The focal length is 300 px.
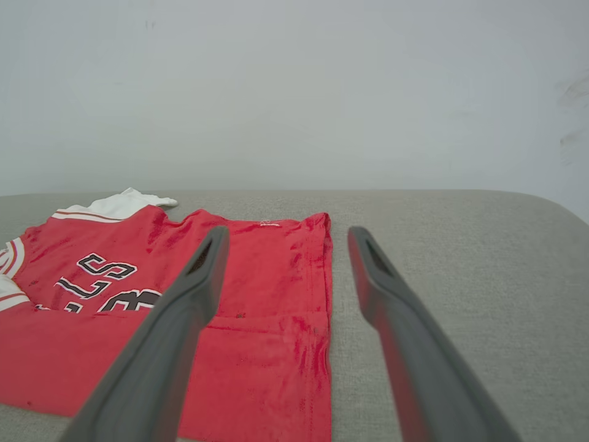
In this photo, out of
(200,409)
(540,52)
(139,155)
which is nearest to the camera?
(200,409)

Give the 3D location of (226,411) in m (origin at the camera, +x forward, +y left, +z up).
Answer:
(0.206, 0.047, -0.132)

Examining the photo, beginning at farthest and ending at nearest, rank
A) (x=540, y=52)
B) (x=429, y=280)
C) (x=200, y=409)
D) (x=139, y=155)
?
(x=139, y=155)
(x=540, y=52)
(x=429, y=280)
(x=200, y=409)

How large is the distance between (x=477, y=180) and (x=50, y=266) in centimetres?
71.6

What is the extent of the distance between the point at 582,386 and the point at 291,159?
52.9cm

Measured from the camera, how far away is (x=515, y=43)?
1.555ft

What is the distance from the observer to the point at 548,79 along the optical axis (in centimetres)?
49.6

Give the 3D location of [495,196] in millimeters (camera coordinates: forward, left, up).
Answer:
(448, -296, 37)

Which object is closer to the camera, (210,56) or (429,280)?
(429,280)

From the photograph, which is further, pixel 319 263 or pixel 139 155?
pixel 139 155

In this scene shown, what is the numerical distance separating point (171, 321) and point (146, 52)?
2.062ft

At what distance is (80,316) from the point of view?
0.272m

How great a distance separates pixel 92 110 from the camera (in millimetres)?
618

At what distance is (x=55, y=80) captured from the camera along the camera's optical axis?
59.1 centimetres

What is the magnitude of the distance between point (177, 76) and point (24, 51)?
0.328 metres

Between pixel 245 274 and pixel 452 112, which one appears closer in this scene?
pixel 245 274

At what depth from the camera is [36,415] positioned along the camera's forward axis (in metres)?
0.210

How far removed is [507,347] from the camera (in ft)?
0.784

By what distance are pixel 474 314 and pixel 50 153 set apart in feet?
2.950

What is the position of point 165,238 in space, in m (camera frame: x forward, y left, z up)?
(0.351, 0.152, -0.020)

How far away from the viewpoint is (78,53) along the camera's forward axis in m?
0.554

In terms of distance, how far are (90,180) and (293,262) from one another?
0.666 m

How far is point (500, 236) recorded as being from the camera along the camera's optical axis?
1.160 ft
